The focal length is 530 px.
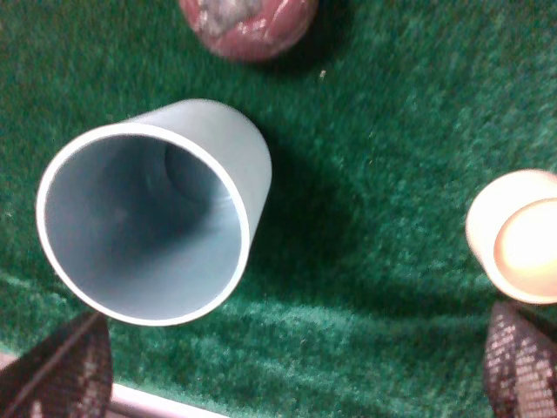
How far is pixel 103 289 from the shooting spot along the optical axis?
195 mm

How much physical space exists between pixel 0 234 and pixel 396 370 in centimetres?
23.8

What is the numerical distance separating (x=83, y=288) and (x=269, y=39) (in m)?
0.12

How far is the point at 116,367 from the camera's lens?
1.068 feet

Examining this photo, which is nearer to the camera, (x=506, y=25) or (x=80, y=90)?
(x=506, y=25)

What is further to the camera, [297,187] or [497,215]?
[297,187]

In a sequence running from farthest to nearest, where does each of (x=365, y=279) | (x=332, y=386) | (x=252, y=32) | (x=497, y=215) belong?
(x=332, y=386) > (x=365, y=279) > (x=497, y=215) > (x=252, y=32)

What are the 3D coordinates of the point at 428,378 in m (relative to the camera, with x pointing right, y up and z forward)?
(0.085, -0.097, 0.308)

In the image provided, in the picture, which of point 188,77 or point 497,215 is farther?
point 188,77

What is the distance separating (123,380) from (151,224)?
0.13 metres

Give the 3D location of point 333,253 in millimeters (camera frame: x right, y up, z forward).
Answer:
(29, -24, 288)

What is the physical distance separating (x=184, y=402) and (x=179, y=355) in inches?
1.33

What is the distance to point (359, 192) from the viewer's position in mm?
276

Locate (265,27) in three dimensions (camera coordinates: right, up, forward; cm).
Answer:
(-0.6, 7.1, 20.9)

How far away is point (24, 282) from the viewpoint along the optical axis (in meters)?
0.31

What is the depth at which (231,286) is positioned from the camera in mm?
181

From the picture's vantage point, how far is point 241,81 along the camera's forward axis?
0.26 metres

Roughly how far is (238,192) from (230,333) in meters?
0.16

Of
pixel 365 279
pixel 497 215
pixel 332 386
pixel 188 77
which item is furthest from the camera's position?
pixel 332 386

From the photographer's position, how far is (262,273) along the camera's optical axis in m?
0.29

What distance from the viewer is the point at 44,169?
11.32 inches

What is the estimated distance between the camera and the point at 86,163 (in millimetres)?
194

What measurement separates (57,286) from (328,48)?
203mm
